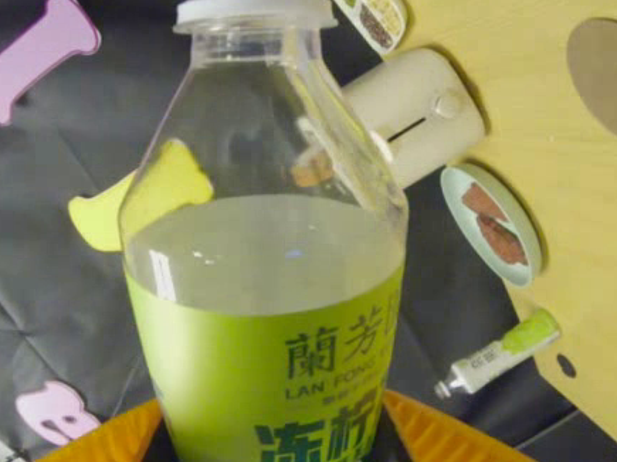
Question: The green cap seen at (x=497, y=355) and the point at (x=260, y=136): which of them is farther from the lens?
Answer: The green cap seen at (x=497, y=355) sits farther back.

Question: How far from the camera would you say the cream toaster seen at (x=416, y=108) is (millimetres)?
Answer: Close to 541 mm.

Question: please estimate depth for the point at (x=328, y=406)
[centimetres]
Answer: 9 cm from the camera.

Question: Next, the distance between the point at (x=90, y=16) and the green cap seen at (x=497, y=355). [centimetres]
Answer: It comes to 100 cm.

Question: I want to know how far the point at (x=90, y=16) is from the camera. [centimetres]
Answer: About 65 cm.

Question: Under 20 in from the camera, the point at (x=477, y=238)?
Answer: no

